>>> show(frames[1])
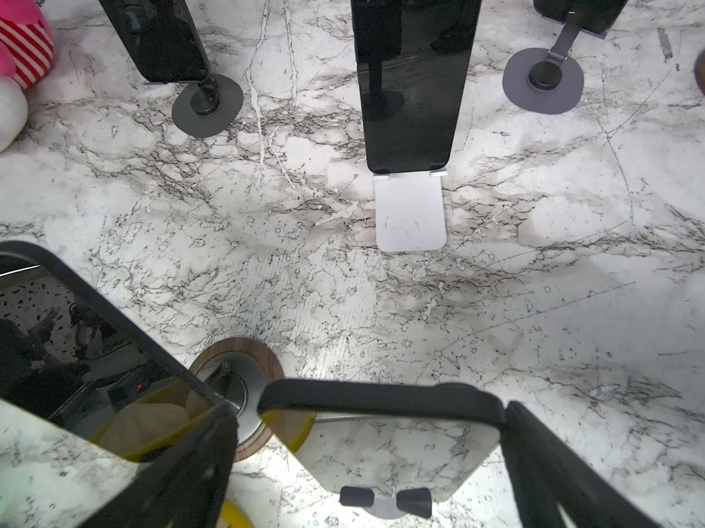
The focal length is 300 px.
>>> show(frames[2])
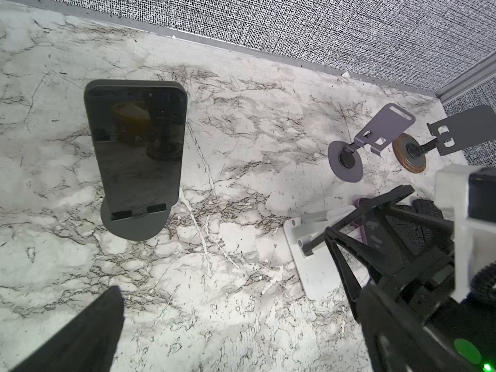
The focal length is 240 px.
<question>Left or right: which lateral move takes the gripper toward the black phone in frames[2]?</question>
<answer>left</answer>
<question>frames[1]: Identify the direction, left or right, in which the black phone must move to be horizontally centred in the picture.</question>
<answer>right</answer>
